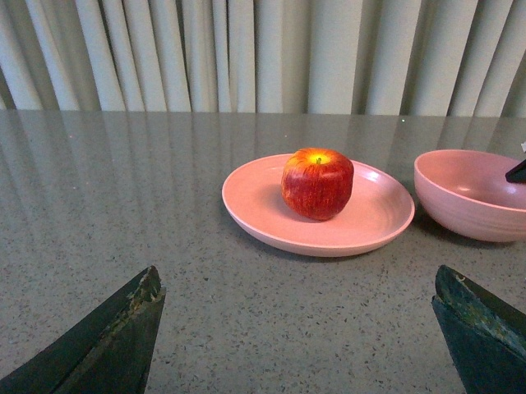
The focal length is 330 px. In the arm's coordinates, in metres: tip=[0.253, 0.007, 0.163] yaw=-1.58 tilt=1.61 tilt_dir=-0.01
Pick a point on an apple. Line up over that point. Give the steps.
Apple: pixel (318, 183)
Going straight down, the gripper lands: below the picture
Offset right in the picture ≈ 0.043 m
Offset up in the picture ≈ 0.191 m
Picture right, in the arm's axes = (cos(yaw), sin(yaw)) = (cos(-1.58), sin(-1.58)) = (-0.009, -1.000)
Picture up, in the arm's axes = (-sin(yaw), cos(yaw)) = (1.000, -0.009)
Move = offset right × picture right + offset up × picture up = 0.043 × (-0.009, -1.000) + 0.191 × (1.000, -0.009) = (0.191, -0.045) m
Target = tip + move = (0.253, 0.007) + (0.191, -0.045) = (0.444, -0.038) m
Distance to move = √(0.191² + (-0.045)²) = 0.196 m
Lined up already (within 0.02 m)? 0.196 ≥ 0.02, so no
